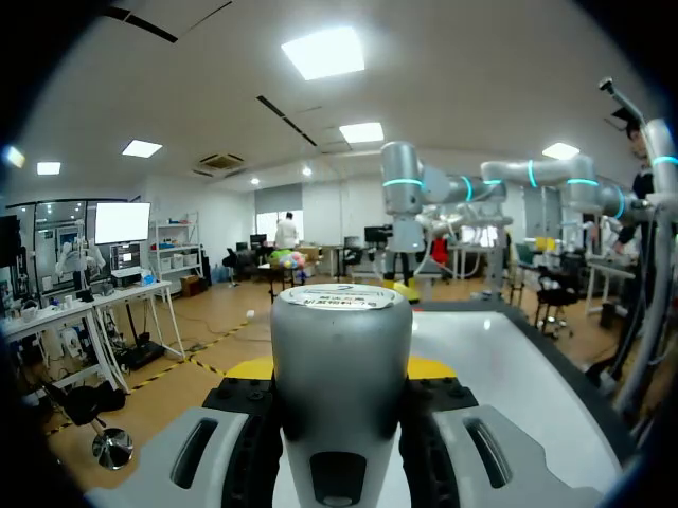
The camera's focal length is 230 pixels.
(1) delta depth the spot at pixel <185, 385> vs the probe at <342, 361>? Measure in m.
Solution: 1.13 meters.
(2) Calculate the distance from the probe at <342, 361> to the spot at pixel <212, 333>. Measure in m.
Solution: 2.70 meters.
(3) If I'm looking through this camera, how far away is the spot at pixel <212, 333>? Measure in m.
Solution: 2.16 meters.
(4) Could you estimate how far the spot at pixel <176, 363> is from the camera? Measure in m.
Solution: 1.45 meters.
